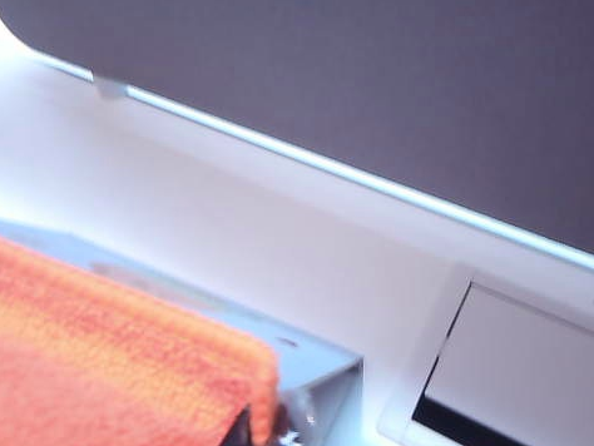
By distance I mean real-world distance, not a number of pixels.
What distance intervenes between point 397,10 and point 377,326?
0.168 m

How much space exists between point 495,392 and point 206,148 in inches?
10.08

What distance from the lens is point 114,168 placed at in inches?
16.10

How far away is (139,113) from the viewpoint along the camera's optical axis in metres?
0.452

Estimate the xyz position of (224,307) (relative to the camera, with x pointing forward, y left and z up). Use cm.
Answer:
(32.7, 4.1, -4.8)

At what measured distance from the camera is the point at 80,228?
0.371 meters

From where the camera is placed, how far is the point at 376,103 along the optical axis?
12.78 inches

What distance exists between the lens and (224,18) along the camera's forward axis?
0.338m

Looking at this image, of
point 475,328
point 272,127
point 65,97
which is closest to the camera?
point 475,328

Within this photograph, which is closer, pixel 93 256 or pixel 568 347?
pixel 568 347

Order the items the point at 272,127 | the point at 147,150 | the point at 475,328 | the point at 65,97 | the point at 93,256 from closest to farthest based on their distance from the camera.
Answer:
1. the point at 475,328
2. the point at 93,256
3. the point at 272,127
4. the point at 147,150
5. the point at 65,97

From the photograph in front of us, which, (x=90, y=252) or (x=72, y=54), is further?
(x=72, y=54)

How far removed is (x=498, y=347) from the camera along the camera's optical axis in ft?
1.010

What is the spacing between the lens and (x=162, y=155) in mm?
417

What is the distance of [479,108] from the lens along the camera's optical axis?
29.2 cm

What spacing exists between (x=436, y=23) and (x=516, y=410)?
0.639ft

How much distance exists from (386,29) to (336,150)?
100 mm

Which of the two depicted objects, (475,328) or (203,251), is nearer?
(475,328)

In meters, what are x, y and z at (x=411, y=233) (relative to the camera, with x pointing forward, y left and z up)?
(0.363, -0.074, -0.007)

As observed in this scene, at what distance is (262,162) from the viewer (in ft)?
1.348

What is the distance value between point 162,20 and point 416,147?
18.3cm

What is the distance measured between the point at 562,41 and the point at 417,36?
6.8 centimetres

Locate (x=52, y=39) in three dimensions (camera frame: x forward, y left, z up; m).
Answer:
(0.446, 0.190, 0.143)
